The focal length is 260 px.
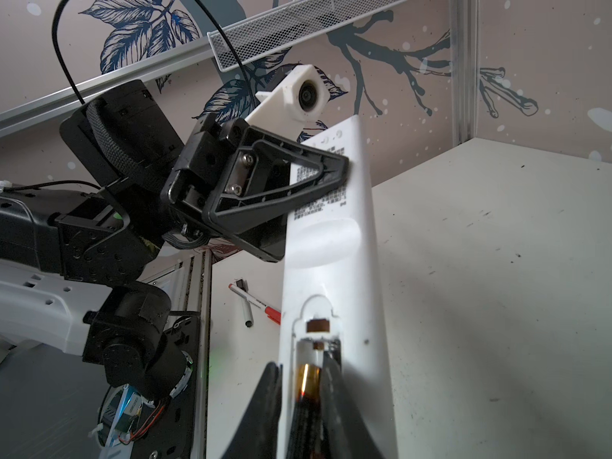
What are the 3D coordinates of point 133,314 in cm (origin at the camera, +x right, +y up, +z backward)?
(-19.0, -8.8, -28.3)

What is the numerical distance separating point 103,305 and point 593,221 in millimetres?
614

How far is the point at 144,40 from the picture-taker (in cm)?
44.4

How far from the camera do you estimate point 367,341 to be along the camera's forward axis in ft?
0.324

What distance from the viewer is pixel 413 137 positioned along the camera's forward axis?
675mm

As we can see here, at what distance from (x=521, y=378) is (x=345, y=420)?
0.904ft

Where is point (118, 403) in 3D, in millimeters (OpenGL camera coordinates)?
(-264, -229, -361)

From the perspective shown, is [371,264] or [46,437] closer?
[371,264]

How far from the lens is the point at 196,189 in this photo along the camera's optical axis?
163 millimetres

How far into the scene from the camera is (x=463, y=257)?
1.229 ft

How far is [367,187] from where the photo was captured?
0.426 ft

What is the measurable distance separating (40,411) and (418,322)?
1.886ft

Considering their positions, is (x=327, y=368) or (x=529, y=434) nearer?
(x=327, y=368)

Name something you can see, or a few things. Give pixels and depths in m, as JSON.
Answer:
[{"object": "dark battery", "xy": [309, 383], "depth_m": 0.098}]

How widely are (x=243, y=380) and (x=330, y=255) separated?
288 mm

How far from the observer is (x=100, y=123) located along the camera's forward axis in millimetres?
175

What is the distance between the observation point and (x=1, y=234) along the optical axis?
202 mm

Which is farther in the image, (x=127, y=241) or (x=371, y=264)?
(x=127, y=241)
